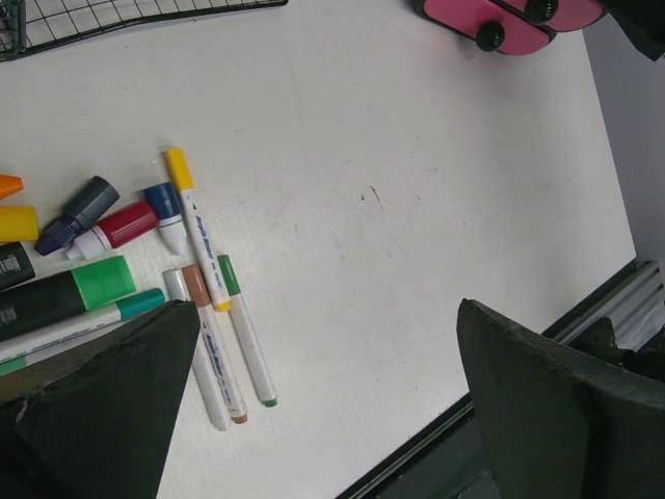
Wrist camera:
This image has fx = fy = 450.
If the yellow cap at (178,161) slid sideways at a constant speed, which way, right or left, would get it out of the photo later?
Right.
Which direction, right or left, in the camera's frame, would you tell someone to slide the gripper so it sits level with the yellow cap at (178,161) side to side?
Left.
